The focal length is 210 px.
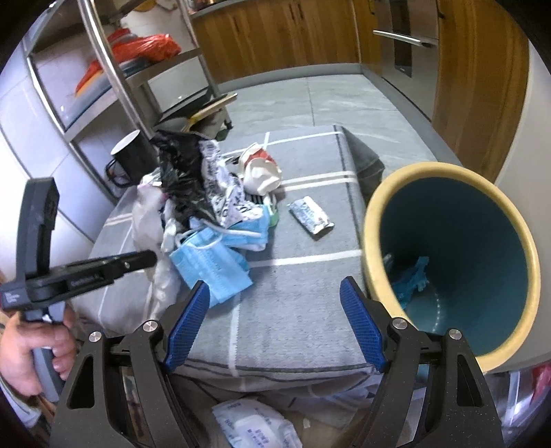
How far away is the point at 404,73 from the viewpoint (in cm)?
58.9

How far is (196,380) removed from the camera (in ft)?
1.138

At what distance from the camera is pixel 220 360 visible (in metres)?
0.174

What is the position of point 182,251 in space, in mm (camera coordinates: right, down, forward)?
(-85, 21, 178)

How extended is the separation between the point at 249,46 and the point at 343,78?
0.725m

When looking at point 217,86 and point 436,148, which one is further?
point 217,86

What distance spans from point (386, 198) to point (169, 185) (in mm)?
222

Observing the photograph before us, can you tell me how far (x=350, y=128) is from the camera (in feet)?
2.494

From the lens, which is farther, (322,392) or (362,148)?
(362,148)

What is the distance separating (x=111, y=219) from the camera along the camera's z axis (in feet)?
1.212

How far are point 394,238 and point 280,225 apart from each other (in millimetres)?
199

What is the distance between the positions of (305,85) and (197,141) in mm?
1340

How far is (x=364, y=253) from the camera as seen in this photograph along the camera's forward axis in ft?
0.584

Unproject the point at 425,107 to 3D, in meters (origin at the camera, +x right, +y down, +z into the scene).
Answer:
(0.541, -0.435, 0.529)

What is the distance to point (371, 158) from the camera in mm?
402

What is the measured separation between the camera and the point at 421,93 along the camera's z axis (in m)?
0.523

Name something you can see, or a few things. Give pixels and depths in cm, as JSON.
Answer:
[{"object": "small silver sachet", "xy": [309, 217], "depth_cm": 23.9}, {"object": "tabletop", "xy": [296, 324], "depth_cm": 18.3}]

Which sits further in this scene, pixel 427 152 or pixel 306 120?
pixel 306 120
